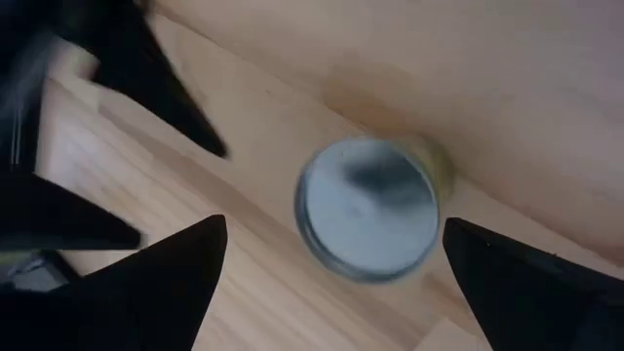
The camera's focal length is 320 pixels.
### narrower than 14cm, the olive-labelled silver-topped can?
yes

